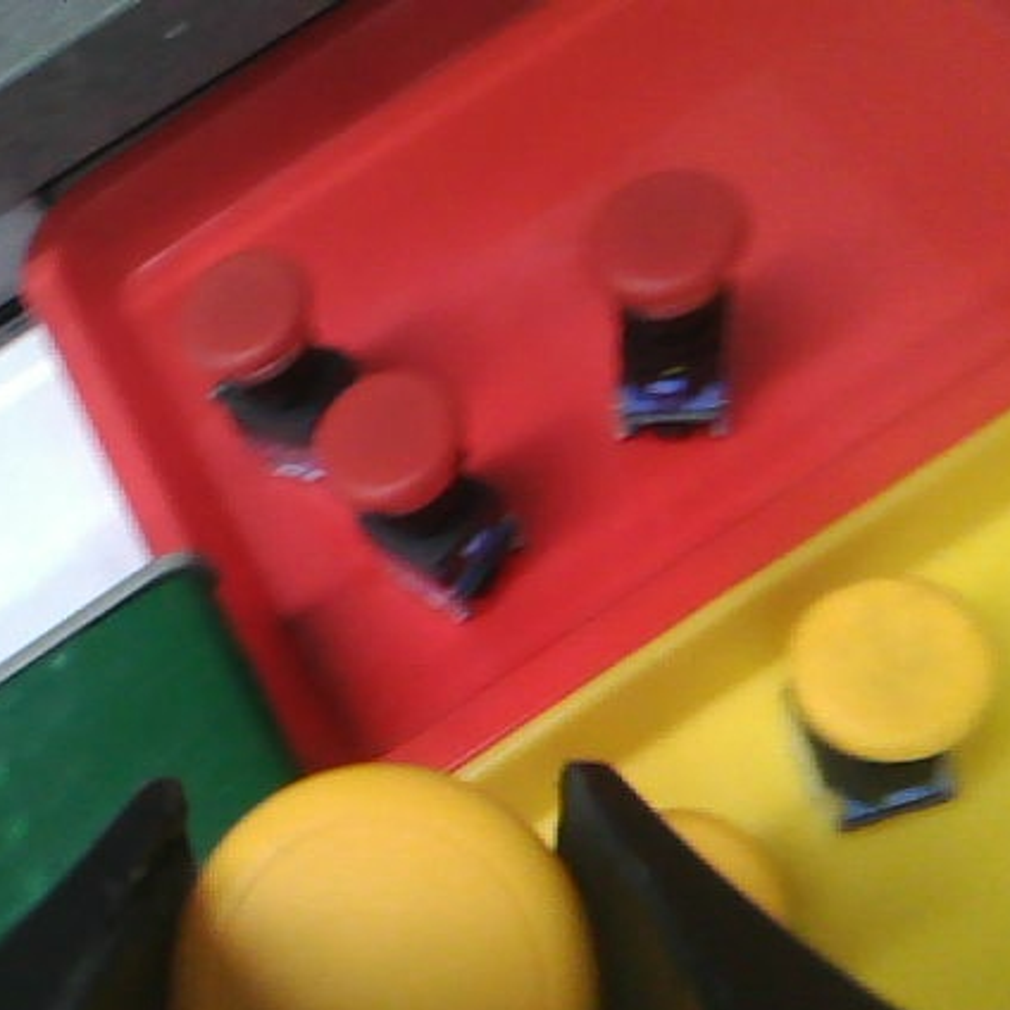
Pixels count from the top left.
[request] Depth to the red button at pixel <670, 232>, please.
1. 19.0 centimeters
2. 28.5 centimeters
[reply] 2
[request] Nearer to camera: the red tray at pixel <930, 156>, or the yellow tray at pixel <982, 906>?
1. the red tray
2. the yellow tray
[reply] 2
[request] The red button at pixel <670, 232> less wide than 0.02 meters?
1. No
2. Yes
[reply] 1
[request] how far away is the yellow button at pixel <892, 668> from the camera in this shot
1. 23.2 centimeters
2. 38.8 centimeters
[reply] 1
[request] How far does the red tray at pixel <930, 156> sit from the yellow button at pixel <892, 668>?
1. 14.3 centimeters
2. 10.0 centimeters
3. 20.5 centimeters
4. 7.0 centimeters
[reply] 3
